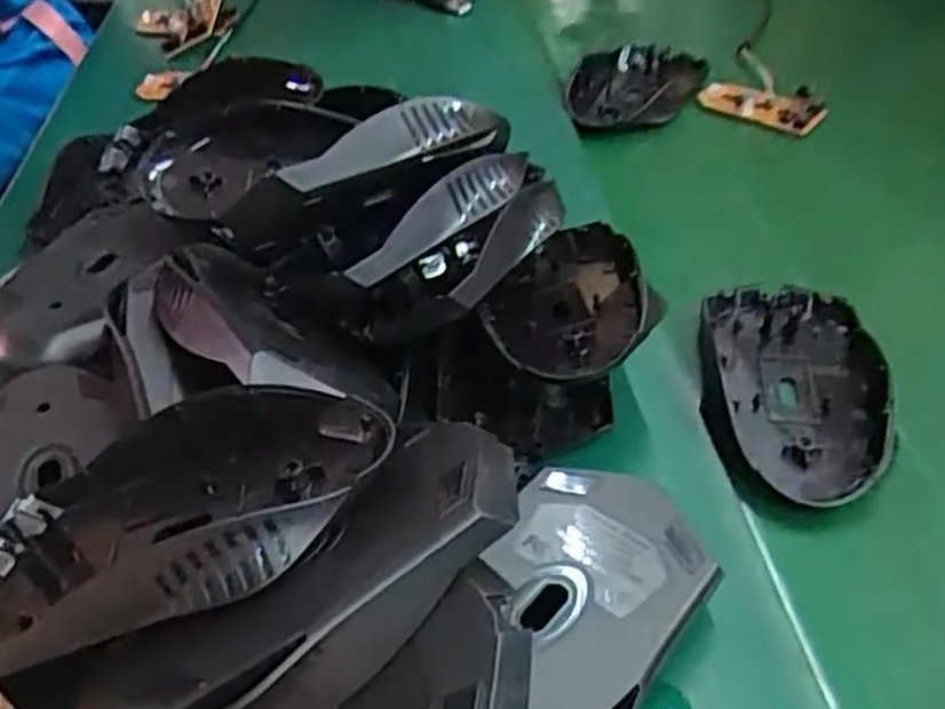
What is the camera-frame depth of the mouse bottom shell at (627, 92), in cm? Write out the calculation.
Edges: (565, 87), (702, 87)
Actual size across the view ≈ 8.0 cm
Size in the image = 702 - 565 = 137 px
Focal length ≈ 890 px
Depth = focal length × actual size / size in the image = 890 × 8.0 / 137 = 52.0 cm
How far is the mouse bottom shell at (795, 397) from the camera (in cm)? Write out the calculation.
Edges: (795, 286), (795, 505)
Actual size across the view ≈ 8.1 cm
Size in the image = 505 - 286 = 219 px
Depth = focal length × actual size / size in the image = 890 × 8.1 / 219 = 32.9 cm
